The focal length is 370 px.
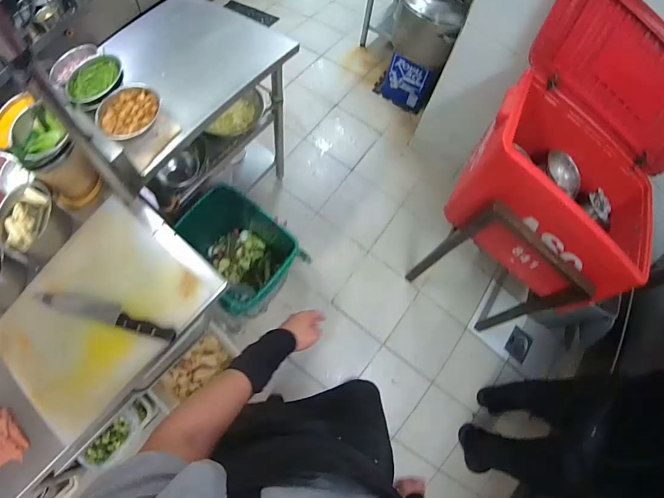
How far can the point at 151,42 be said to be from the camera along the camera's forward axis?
3.145 feet

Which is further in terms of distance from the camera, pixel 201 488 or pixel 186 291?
pixel 186 291

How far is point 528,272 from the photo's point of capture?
1193mm

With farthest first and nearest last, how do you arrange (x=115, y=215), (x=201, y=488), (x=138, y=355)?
(x=115, y=215), (x=138, y=355), (x=201, y=488)

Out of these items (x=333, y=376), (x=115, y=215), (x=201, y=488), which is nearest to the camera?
(x=201, y=488)

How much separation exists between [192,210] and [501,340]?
5.106ft

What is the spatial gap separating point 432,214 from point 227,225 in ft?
3.52

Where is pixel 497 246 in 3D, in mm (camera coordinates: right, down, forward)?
(579, -3, 1196)

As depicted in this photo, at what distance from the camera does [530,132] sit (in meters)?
1.24

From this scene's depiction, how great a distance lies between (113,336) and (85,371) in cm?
11.7

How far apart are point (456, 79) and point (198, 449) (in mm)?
1613

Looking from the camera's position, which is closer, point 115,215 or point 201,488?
point 201,488

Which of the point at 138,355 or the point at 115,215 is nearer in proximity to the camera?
the point at 138,355

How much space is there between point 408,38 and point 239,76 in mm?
1118

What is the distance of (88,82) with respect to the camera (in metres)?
0.77

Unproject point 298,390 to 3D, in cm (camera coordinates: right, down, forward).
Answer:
(-12.1, 59.3, 147.1)

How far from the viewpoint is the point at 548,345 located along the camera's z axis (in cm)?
168.4

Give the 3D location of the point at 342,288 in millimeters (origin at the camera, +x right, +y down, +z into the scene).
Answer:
(51, 177, 1676)

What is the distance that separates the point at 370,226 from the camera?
1798mm

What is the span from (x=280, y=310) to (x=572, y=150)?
1.37 meters

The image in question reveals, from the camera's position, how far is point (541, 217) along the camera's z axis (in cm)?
94.5

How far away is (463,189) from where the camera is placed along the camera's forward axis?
1.12m

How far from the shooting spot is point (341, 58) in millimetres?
2211
